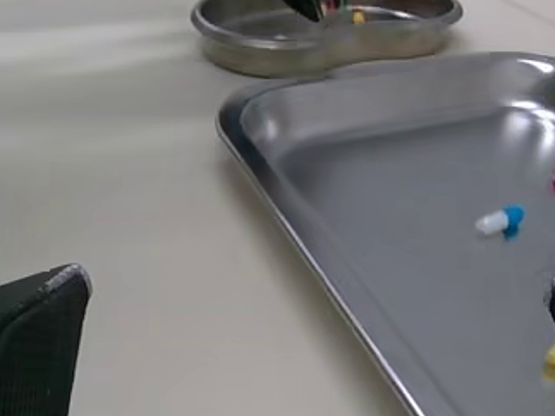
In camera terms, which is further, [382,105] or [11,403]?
[382,105]

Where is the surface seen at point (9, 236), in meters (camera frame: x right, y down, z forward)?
(-0.111, 0.012, 0.274)

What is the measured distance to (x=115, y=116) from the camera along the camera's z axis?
0.360 m

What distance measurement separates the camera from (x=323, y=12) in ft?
1.263

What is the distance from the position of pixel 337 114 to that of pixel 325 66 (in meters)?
0.065

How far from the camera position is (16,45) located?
0.438 metres

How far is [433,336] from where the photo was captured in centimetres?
22.8

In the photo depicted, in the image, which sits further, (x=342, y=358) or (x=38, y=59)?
(x=38, y=59)

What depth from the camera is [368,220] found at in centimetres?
28.4

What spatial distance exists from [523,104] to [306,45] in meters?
0.125

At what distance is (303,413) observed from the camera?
7.90 inches

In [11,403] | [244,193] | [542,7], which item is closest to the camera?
[11,403]

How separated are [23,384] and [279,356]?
15.3 centimetres

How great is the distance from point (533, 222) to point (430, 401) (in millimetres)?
137

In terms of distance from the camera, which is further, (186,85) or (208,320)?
(186,85)

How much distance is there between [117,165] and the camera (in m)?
0.320

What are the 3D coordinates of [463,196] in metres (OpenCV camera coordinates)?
(0.083, -0.005, 0.301)

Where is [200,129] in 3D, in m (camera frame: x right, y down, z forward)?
(-0.040, -0.040, 0.349)

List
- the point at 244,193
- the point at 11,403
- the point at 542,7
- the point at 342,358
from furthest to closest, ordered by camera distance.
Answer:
the point at 542,7, the point at 244,193, the point at 342,358, the point at 11,403

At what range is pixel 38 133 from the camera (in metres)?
0.345

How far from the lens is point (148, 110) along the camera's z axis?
365mm

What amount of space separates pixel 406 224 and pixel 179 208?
97 mm

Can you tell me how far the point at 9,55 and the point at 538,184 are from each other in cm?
32.2
